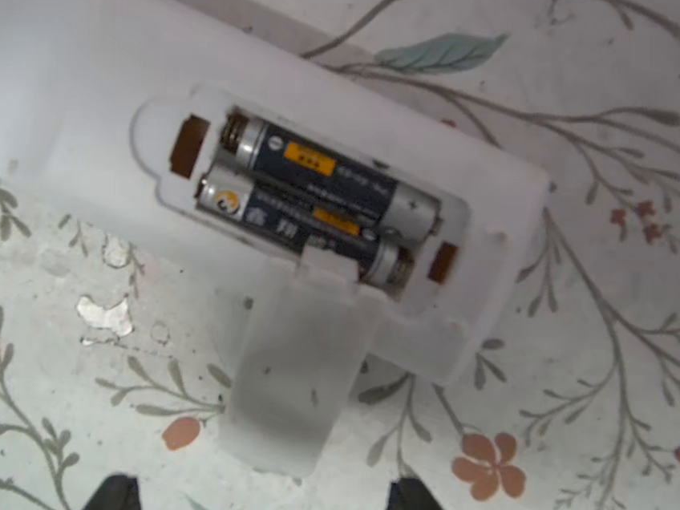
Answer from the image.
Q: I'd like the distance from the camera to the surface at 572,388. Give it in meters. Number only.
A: 0.143
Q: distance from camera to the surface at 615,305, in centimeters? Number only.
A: 13.9
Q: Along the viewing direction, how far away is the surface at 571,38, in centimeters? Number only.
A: 12.5
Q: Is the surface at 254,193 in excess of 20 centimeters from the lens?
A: No
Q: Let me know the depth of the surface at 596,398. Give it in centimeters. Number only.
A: 14.4
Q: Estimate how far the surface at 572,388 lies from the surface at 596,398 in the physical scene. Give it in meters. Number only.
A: 0.006
